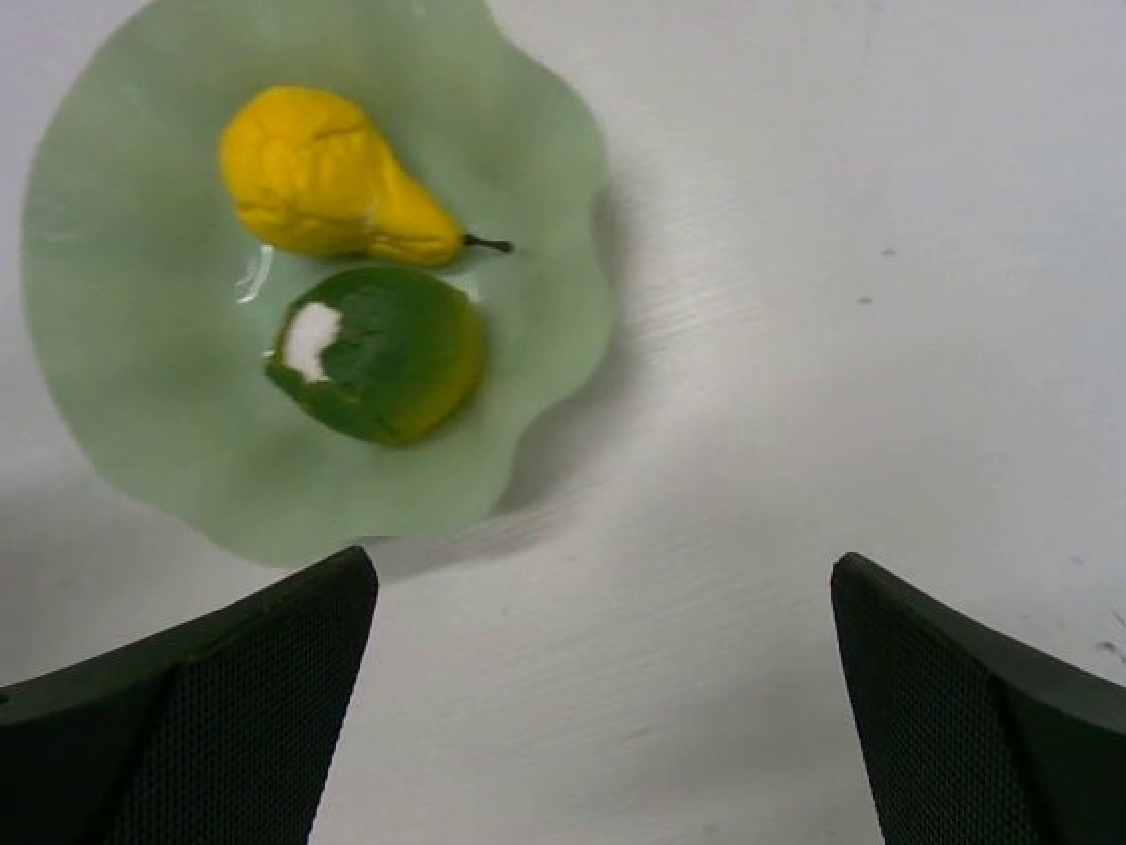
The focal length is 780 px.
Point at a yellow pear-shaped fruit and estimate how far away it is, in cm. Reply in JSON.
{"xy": [319, 185], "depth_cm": 28.2}
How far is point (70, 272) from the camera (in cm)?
29.9
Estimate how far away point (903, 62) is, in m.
0.32
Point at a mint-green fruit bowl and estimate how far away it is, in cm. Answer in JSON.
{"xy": [155, 303], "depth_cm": 31.7}
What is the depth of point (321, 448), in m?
0.33
